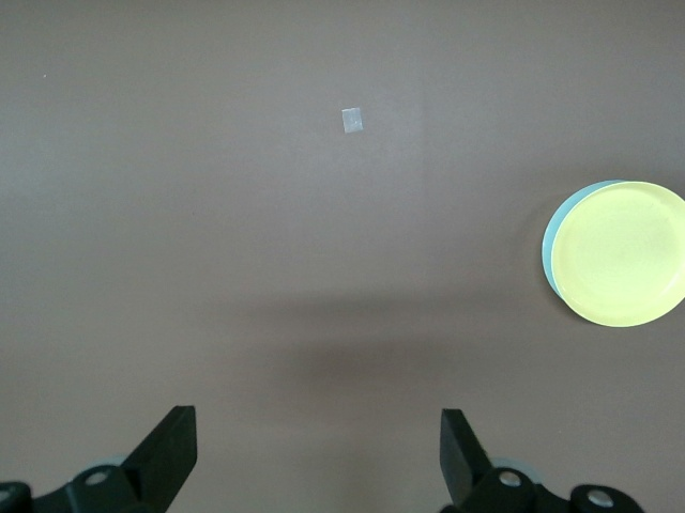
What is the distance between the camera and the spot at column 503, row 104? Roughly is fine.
21 inches, roughly.
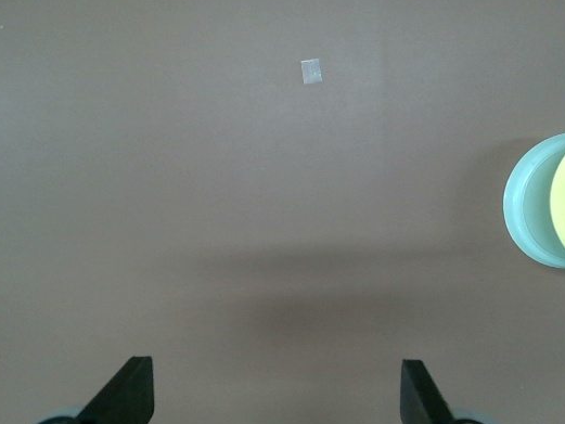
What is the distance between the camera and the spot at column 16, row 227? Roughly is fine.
24 inches, roughly.
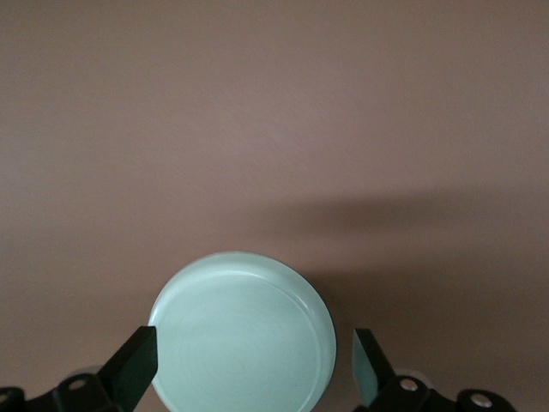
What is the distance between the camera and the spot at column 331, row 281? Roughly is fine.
12 inches, roughly.
